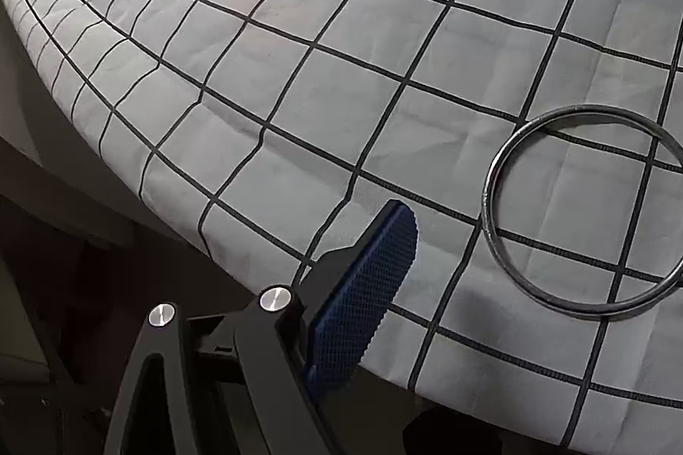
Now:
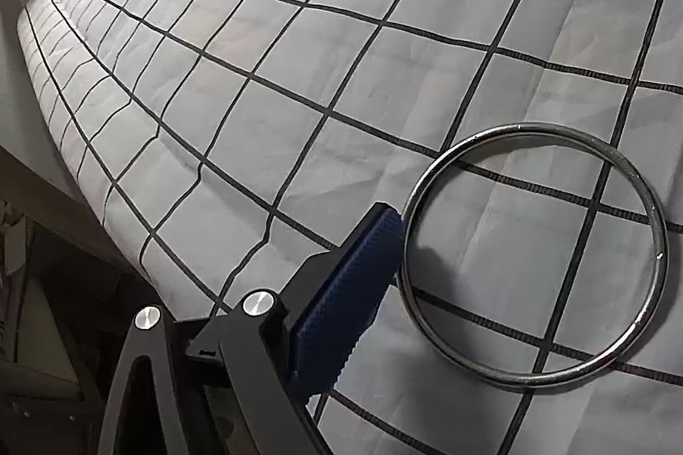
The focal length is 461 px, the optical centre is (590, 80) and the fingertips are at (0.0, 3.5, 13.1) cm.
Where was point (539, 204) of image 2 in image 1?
[607, 160]
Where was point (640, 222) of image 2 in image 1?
out of view
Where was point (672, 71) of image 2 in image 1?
out of view
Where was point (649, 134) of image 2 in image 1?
out of view
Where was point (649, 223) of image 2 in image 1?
out of view
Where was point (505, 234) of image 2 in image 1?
[581, 184]
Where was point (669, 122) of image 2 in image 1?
out of view
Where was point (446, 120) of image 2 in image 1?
[523, 91]
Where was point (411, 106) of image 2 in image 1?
[489, 78]
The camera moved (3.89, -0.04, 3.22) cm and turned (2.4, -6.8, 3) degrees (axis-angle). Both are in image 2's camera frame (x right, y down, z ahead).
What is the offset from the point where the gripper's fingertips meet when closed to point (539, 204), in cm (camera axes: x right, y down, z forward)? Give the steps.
Same point in image 1: (607, 160)
Lens distortion: small
Corrected for the turn = (607, 160) rotated by (-2.4, 6.8, -3) degrees = (667, 179)
Disparity in x = 667 - 539 = 128 px
Pixels from centre = 667 - 590 = 77 px
Depth = (focal length * move right - pixels from centre * move ahead) / disparity = (461 * 3.89 - 77 * 3.22) / 128 = (1793.29 - 247.94) / 128 = 1545.35 / 128 = 12.1 cm
Right of the camera = (x - centre x) * depth / focal length = (539 - 590) * 12.1 / 461 = -1.3 cm
Down from the camera = (y - centre y) * depth / focal length = (204 - 80) * 12.1 / 461 = 3.3 cm
From the fingertips = (right, down, depth) - fingertips = (-1.3, 3.3, 12.1) - (0.0, 3.5, 13.1) = (-1.3, -0.2, -1.0) cm
Would the fingertips close on that exact spot? yes
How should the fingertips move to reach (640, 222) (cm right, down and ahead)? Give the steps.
Same point in image 1: out of view, so can't triangulate
Depth ~ 11.4 cm
Right of the camera ~ 1.3 cm
Down from the camera ~ 3.7 cm
From the fingertips = (right, down, depth) - fingertips = (1.3, 3.7, 11.4) - (0.0, 3.5, 13.1) = (1.3, 0.2, -1.7) cm
Would the fingertips close on that exact spot? yes
